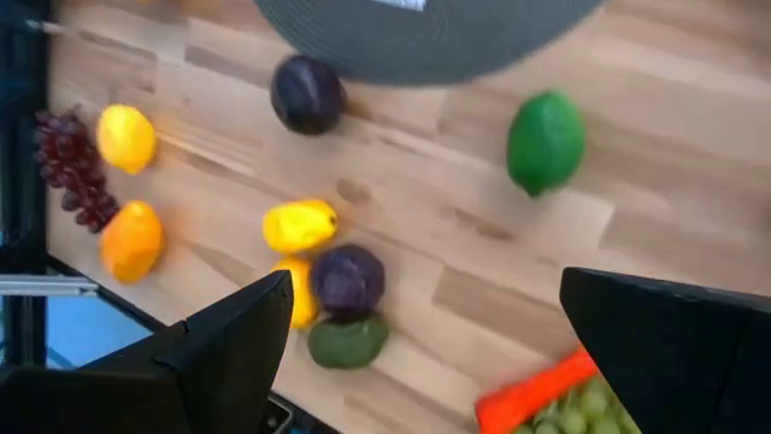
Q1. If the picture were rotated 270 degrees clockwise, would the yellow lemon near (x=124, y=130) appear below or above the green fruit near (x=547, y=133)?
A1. below

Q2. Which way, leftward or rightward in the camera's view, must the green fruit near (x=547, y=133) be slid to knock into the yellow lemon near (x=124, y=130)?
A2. leftward

